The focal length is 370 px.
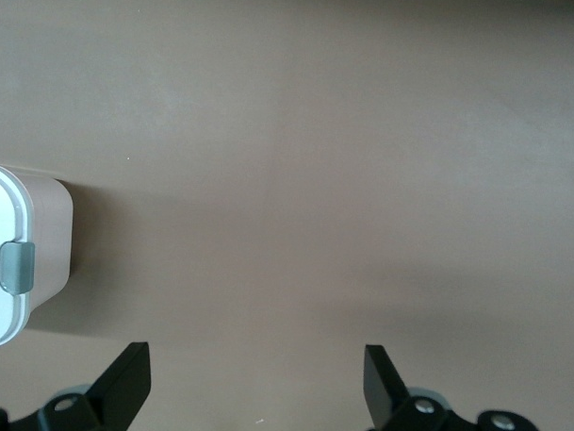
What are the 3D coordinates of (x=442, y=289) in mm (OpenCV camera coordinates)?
(255, 121, 596)

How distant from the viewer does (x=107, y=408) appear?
0.385 feet

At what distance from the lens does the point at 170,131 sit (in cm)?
56.9

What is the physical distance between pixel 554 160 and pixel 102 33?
72.4 cm

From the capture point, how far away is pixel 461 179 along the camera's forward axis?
0.573 metres

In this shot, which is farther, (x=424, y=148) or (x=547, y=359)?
(x=547, y=359)

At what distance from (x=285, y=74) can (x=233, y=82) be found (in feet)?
0.262

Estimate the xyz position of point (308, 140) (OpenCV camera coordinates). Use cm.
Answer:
(3.3, -11.7, 56.8)

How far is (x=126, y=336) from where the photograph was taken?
2.013 ft

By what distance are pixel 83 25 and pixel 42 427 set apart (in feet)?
2.028

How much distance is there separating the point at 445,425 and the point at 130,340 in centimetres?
62.2

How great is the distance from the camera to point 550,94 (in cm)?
55.4

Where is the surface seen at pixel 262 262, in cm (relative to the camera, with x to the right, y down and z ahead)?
(-4.0, 7.7, 59.4)

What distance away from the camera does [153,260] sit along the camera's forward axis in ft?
1.956

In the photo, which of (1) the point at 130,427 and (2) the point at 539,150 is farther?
(1) the point at 130,427

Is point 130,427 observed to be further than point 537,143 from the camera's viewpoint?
Yes

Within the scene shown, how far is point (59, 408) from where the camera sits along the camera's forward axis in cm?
10.7

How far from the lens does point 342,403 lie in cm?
62.4

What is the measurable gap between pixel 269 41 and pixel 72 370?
638mm

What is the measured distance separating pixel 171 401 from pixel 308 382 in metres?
0.243

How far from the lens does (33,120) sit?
56.9cm
